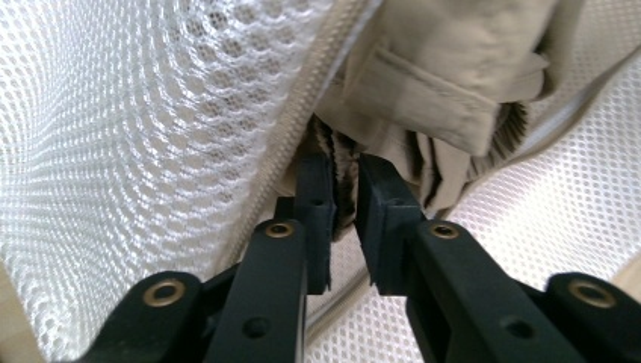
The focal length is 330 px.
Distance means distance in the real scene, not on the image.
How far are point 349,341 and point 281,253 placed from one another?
0.335ft

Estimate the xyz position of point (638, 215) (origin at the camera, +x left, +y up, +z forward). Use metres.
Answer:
(-0.163, -0.017, 0.167)

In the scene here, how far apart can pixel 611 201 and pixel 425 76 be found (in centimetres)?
16.9

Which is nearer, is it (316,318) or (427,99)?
(427,99)

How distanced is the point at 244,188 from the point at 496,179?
0.488 ft

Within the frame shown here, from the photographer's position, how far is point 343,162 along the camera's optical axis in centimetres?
10.4

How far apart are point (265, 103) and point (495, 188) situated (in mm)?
146

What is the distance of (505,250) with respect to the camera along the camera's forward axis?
0.166 m

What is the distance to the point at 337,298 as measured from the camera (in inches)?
6.07

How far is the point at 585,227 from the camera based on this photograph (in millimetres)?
174

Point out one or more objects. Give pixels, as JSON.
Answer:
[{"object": "tan garment", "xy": [445, 68]}, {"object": "mesh bag", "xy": [153, 114]}]

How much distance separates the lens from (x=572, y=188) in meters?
0.180

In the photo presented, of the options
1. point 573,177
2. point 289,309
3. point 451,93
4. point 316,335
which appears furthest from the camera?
point 573,177

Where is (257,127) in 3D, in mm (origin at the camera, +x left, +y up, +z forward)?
(16, 13, 82)

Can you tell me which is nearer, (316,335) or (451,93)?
(451,93)

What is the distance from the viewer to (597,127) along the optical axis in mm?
181

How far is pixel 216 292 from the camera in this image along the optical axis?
6.0 centimetres

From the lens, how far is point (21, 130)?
0.149m
